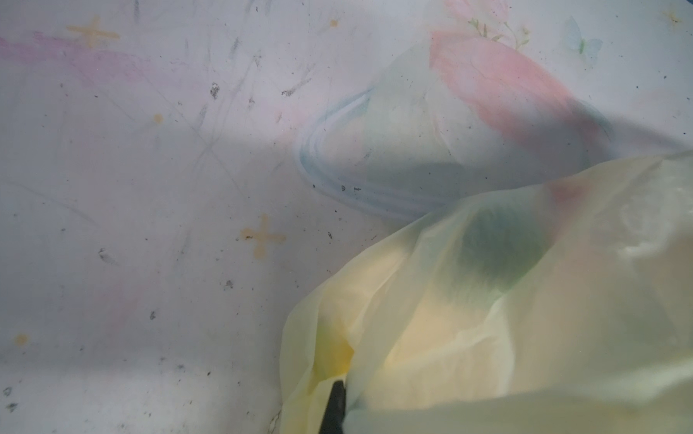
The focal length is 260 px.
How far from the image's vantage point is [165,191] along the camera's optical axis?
5.49 inches

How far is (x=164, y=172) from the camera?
0.141 meters

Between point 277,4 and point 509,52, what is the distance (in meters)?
0.182

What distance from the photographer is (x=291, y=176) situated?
15.8 cm

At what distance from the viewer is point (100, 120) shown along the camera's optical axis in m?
0.138

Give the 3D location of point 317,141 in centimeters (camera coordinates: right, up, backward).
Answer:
(-1.8, 4.3, -16.6)

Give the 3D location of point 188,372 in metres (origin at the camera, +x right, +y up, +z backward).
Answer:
(-0.079, -0.073, -0.126)

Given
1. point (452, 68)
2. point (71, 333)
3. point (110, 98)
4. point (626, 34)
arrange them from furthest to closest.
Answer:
point (626, 34) > point (452, 68) > point (110, 98) > point (71, 333)

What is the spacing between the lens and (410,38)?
0.653 feet

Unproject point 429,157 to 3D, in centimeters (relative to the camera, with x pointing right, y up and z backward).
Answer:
(5.8, 3.7, -18.5)

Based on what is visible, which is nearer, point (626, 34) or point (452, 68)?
point (452, 68)

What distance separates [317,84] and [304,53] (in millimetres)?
21

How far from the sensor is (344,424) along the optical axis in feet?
0.229

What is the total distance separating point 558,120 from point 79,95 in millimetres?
324

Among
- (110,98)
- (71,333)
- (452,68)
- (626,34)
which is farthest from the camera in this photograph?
(626,34)

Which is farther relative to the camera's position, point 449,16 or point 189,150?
point 449,16

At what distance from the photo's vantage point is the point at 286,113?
6.49 inches

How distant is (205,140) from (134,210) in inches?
1.95

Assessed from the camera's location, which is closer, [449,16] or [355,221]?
[355,221]

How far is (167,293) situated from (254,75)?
125 millimetres

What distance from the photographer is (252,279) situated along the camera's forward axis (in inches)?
5.58

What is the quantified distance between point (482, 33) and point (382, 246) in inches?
7.27

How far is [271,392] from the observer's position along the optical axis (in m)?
0.133
